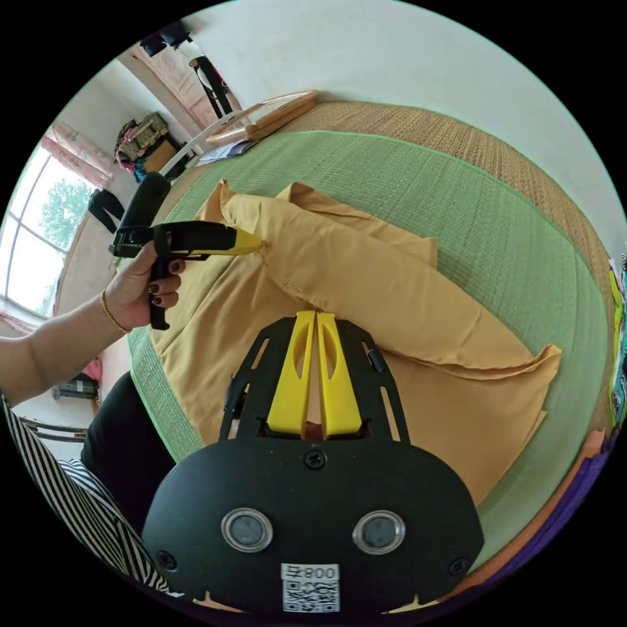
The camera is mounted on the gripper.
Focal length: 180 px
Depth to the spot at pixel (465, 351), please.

155 mm

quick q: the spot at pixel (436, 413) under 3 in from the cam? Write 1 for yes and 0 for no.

0

